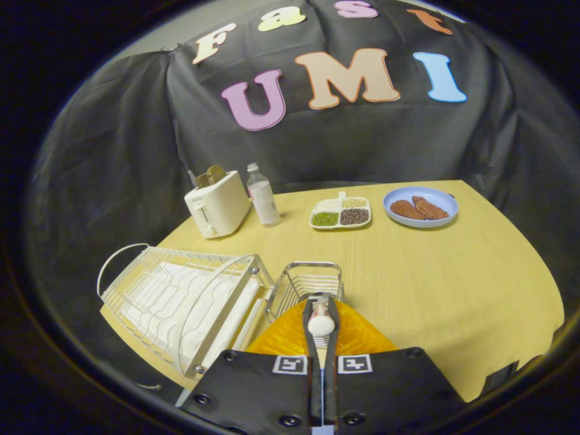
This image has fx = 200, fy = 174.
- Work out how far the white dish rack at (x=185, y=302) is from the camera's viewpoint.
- 34.2 centimeters
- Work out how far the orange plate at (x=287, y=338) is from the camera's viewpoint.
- 8.8 centimeters
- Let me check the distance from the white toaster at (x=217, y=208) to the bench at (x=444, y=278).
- 54.7 centimeters
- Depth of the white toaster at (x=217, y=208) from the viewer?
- 51.1 centimeters
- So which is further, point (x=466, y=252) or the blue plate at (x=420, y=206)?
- the blue plate at (x=420, y=206)
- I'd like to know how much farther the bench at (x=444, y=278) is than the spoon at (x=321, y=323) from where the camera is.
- 14.7 centimeters
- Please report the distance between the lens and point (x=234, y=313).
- 28.4 centimeters
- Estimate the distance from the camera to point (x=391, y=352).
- 5.7 centimeters
